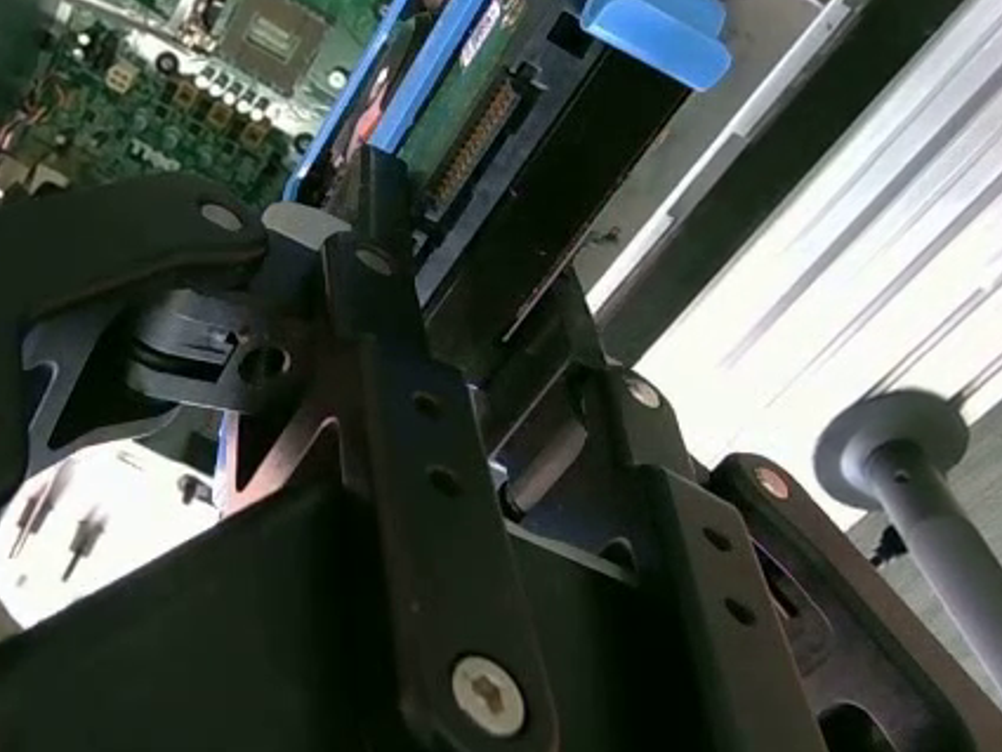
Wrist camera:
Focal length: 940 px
Question: I'm curious how wide the small square chip near (274, 36) is.
Answer: 1.6 inches

Question: Tell me the distance from the viewpoint to the small square chip near (274, 36).
Answer: 16.7 inches

